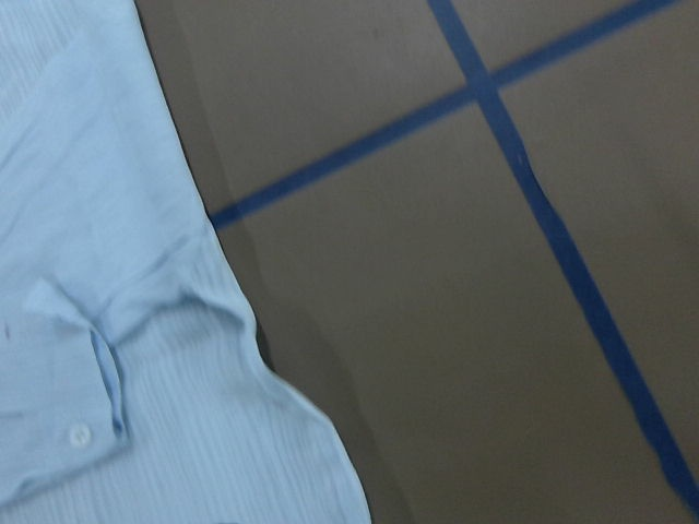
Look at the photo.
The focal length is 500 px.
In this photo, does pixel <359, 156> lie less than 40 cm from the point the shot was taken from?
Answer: yep
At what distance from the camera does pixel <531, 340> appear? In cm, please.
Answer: 21.9 cm
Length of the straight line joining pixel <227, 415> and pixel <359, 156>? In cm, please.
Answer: 14.3 cm
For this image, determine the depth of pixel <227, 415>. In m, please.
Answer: 0.250 m
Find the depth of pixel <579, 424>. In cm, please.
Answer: 21.1 cm
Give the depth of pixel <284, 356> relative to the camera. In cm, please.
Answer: 24.7 cm
